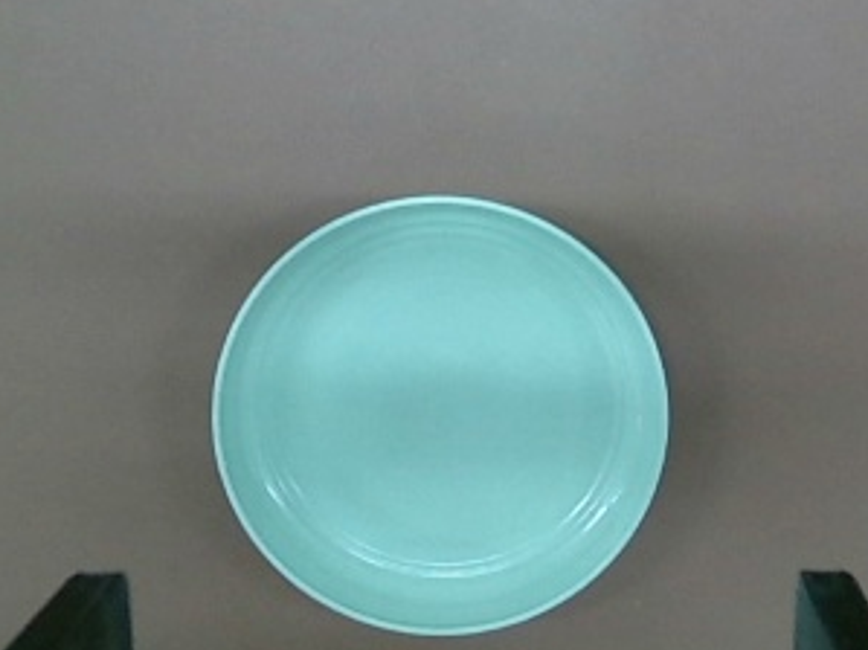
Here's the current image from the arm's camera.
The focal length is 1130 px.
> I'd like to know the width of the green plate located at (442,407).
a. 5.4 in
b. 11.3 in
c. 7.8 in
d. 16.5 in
c. 7.8 in
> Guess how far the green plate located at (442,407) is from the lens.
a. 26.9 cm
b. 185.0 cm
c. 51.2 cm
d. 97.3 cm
c. 51.2 cm
